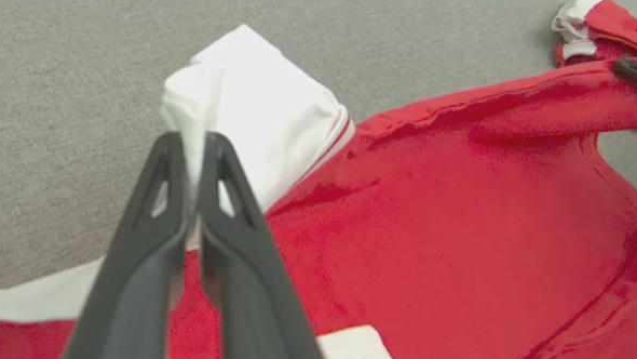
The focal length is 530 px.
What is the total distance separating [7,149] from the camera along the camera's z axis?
0.667 ft

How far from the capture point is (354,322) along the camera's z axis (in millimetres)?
246

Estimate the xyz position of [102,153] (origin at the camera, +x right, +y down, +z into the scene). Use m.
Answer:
(-0.097, -0.011, 0.226)

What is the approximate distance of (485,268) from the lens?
0.31 meters

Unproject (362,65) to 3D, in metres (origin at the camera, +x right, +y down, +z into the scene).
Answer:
(0.028, -0.075, 0.358)

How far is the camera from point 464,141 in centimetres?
35.8

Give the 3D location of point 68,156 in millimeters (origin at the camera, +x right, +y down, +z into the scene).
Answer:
(-109, -9, 217)

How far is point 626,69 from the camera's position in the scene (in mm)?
385

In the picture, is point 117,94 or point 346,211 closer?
point 117,94

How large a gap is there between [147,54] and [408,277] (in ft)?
0.58

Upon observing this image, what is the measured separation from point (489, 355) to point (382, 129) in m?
0.12

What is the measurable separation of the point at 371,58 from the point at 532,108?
10.2 cm

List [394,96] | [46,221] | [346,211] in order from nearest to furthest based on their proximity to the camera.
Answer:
1. [46,221]
2. [346,211]
3. [394,96]

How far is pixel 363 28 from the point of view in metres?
0.39

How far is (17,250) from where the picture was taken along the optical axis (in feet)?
0.61

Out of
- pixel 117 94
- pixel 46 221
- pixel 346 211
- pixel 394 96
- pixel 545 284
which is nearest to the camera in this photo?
pixel 46 221

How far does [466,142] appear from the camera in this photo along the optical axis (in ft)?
1.18

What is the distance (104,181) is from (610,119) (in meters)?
0.32

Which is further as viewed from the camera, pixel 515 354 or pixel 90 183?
pixel 515 354

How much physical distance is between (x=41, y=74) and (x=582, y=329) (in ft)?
1.00

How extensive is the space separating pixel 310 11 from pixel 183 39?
0.372 ft

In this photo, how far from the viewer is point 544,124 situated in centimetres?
37.3

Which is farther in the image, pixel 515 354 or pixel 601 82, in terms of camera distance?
pixel 601 82
